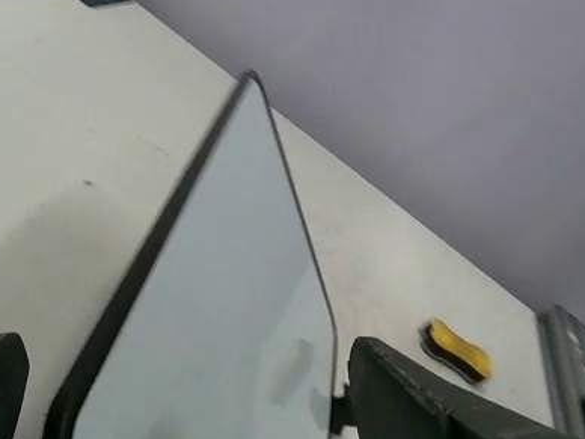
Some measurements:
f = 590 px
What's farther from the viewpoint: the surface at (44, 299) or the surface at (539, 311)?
The surface at (539, 311)

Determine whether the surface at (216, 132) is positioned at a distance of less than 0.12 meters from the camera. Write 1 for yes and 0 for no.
0

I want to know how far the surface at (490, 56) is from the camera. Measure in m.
~0.767 meters

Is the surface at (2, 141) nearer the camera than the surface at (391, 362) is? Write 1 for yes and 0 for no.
0

